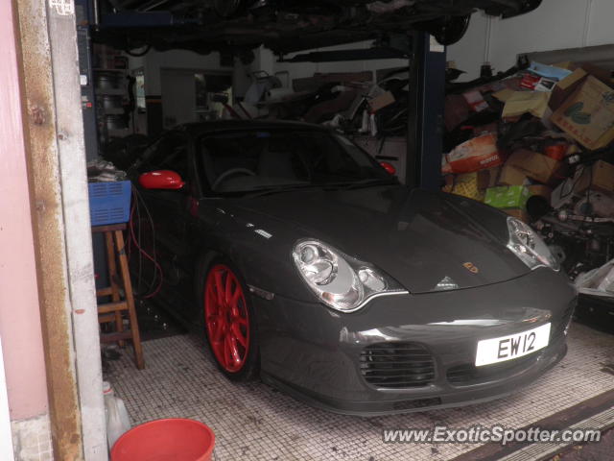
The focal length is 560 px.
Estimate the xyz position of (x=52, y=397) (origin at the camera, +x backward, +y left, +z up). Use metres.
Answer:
(-1.64, 0.75, -0.49)

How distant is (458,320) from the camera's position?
2.02 meters

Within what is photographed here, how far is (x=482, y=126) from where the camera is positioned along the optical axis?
18.0 feet

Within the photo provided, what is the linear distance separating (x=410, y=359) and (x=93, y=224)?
5.22 ft

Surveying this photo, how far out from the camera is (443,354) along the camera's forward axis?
6.57 feet

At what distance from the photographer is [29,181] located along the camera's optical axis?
5.03 feet

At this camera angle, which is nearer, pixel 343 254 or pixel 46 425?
pixel 46 425

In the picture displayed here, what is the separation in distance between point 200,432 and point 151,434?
18 cm

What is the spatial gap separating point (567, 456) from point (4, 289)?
6.58 feet

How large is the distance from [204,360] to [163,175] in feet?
3.19

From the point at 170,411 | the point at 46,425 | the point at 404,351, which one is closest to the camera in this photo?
the point at 46,425

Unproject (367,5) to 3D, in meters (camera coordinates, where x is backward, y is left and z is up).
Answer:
(-3.81, -0.41, 1.53)

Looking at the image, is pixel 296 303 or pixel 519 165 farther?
pixel 519 165

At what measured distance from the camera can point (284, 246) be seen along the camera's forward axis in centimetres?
223

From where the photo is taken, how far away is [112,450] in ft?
5.85

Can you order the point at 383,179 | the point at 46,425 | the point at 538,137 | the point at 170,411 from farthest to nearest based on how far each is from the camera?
the point at 538,137
the point at 383,179
the point at 170,411
the point at 46,425

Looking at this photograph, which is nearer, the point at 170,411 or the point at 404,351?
the point at 404,351

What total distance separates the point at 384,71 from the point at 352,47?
5.83 ft

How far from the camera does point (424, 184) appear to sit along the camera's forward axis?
4.69 metres

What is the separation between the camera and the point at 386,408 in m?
2.04

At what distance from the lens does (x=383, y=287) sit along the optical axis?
209 cm

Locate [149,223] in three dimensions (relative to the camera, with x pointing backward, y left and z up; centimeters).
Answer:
(-337, 95, 4)

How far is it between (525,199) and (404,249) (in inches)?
106
